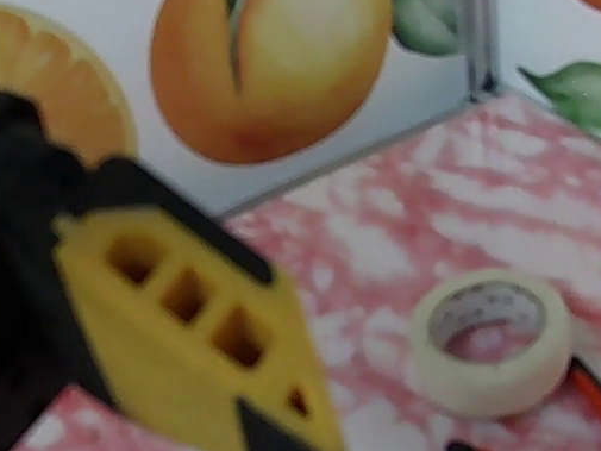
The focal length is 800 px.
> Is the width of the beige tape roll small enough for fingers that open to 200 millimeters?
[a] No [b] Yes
[b]
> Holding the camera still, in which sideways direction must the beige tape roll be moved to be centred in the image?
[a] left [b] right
[a]
